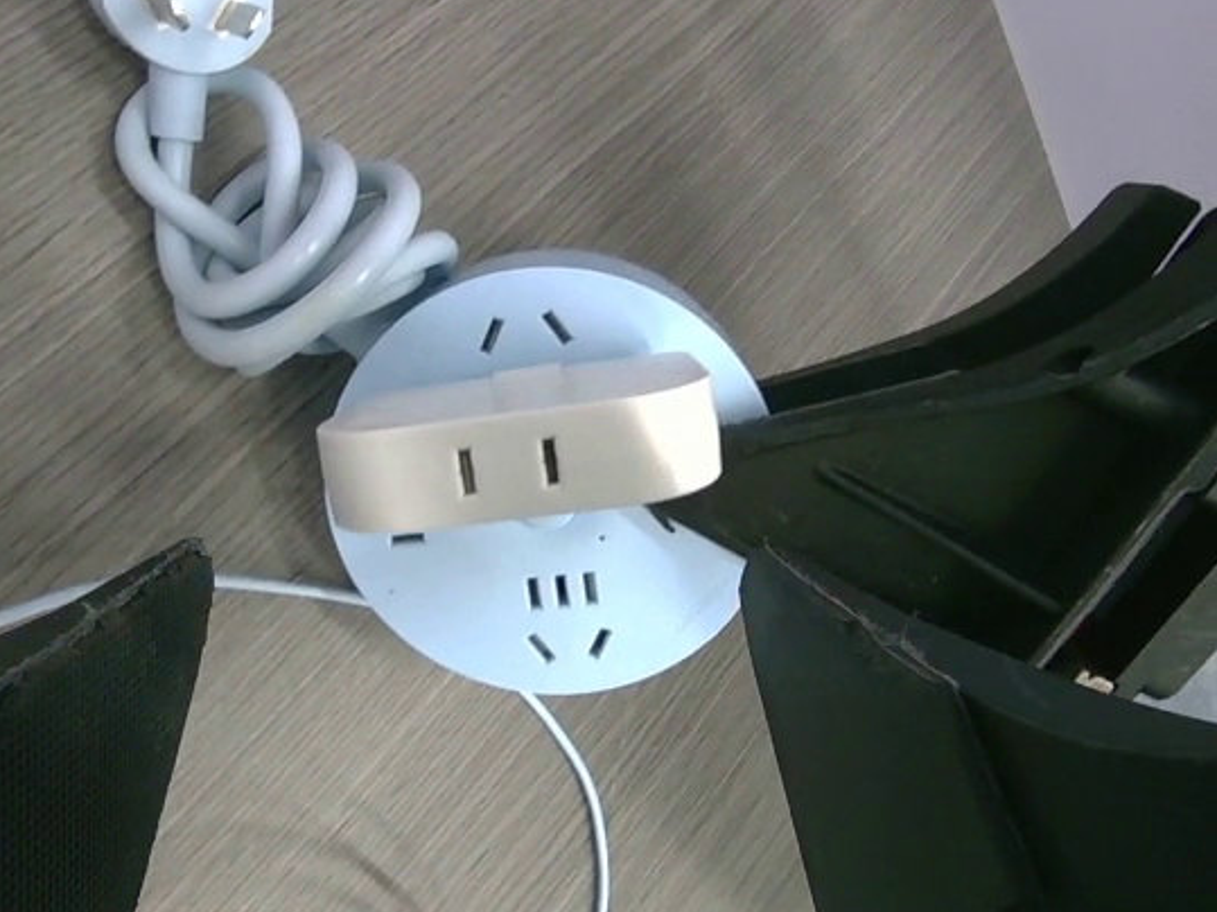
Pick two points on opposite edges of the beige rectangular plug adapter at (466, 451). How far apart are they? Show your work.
Physical size ≈ 6.0 cm
Endpoints: (324, 471), (716, 418)
Size in pixels = √((716 − 324)² + (471 − 418)²) = 396 px
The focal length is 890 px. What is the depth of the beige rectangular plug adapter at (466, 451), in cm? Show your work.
Depth = focal length × physical size ÷ size in pixels = 890 × 6.0 ÷ 396 = 13.5 cm
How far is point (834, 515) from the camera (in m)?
0.175
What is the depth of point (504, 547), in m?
0.196
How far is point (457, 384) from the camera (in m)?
0.169
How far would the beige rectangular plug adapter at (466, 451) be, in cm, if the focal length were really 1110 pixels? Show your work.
Depth = focal length × physical size ÷ size in pixels = 1110 × 6.0 ÷ 396 = 16.8 cm
